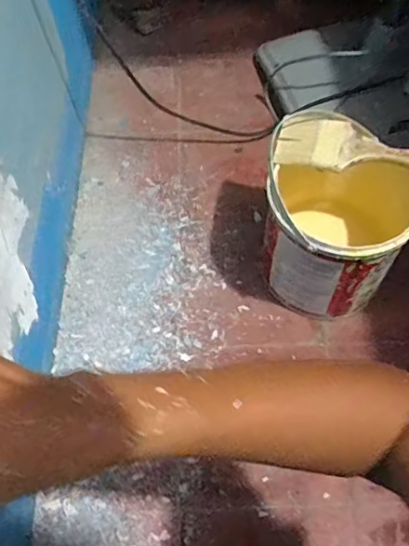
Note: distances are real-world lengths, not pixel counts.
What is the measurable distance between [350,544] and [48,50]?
2.406ft

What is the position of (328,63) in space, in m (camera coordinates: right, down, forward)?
(0.218, -0.368, 0.921)

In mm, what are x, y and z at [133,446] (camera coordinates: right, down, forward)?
(-32, 77, 242)

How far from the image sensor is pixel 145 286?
78.5 cm

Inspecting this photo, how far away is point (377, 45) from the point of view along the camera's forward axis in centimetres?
81.6

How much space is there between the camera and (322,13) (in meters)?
0.873

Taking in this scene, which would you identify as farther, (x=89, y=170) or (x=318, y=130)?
(x=89, y=170)

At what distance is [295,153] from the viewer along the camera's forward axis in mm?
647

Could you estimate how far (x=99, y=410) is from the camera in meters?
0.238

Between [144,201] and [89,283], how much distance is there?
0.165m

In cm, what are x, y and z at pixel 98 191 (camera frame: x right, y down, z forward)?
(-17.2, -13.3, 86.7)

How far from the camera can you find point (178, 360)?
2.398 ft

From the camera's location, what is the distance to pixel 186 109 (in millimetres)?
966

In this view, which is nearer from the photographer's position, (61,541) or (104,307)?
(61,541)

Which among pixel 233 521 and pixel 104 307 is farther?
pixel 104 307

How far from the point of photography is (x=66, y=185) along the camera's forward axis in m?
0.814

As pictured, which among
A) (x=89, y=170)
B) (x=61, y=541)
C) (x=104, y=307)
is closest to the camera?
(x=61, y=541)

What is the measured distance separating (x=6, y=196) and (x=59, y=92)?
279 mm

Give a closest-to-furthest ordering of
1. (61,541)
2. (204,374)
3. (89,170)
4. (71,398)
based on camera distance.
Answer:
1. (71,398)
2. (204,374)
3. (61,541)
4. (89,170)

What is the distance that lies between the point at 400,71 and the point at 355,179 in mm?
230

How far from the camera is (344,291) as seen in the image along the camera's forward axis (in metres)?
0.685

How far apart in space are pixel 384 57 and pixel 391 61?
0.061ft

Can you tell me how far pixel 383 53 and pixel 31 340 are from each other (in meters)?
0.661
